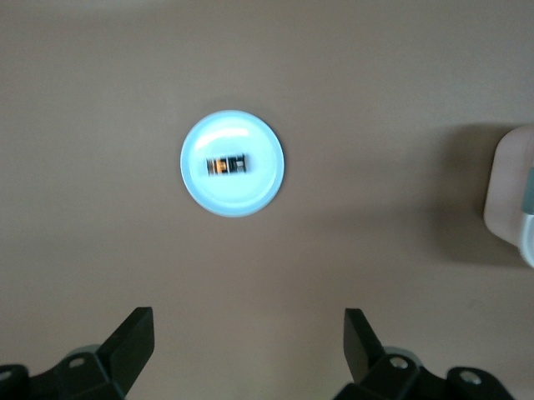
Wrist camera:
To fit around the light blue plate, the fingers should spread 187 millimetres.
